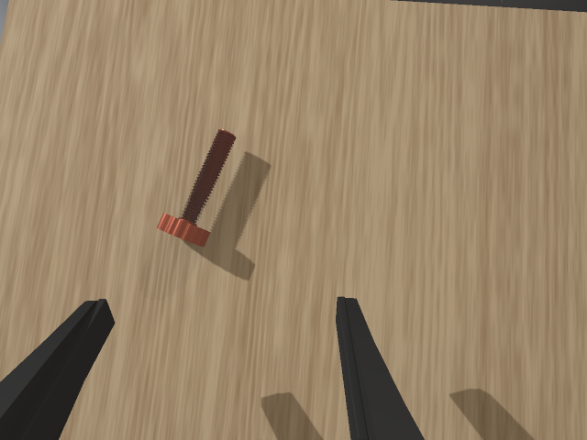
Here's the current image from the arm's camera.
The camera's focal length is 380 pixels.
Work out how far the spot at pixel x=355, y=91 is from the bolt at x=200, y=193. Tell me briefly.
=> Estimated: 0.079 meters.
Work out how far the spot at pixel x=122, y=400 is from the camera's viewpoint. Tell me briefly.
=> 0.147 meters or so.
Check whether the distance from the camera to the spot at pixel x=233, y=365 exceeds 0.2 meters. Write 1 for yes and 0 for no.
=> 0
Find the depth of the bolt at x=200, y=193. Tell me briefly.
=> Close to 0.144 meters.
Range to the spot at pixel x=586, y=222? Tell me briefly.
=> 0.151 meters or so.
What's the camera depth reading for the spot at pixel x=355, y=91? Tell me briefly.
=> Maybe 0.161 meters.
